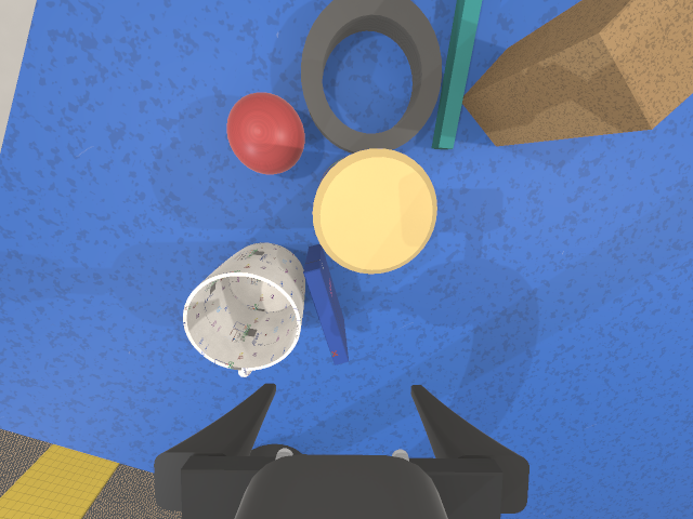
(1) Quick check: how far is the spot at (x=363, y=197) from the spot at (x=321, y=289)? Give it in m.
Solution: 0.09
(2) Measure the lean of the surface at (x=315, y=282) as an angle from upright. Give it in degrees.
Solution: 90
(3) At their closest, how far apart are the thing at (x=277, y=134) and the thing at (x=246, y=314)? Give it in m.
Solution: 0.06
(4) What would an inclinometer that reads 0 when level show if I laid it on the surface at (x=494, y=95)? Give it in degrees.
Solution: 90
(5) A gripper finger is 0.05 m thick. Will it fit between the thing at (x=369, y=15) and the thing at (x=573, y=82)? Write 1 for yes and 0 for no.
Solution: 0
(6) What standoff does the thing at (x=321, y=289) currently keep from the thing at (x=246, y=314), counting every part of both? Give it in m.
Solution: 0.01
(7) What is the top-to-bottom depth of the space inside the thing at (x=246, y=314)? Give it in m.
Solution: 0.08
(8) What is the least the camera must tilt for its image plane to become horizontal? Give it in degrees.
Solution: 20
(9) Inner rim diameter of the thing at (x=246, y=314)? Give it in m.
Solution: 0.08
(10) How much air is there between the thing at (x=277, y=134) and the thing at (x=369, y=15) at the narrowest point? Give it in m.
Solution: 0.01
